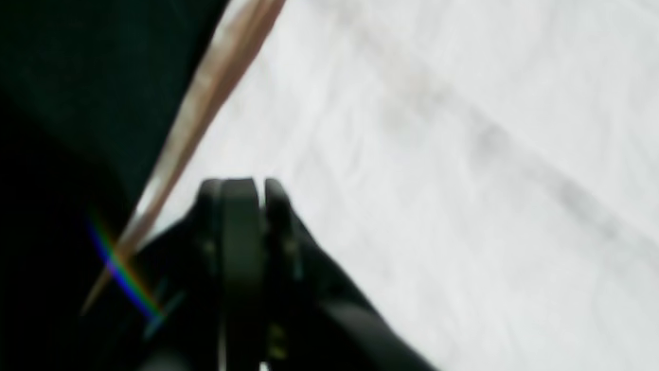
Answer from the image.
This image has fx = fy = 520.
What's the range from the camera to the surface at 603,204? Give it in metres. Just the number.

0.223

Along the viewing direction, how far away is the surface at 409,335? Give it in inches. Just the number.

7.3

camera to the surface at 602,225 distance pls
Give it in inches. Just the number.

8.7

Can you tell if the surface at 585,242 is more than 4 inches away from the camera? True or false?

true

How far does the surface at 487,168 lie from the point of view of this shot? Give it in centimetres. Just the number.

20.6

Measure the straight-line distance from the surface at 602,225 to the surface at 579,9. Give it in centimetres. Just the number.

8.6

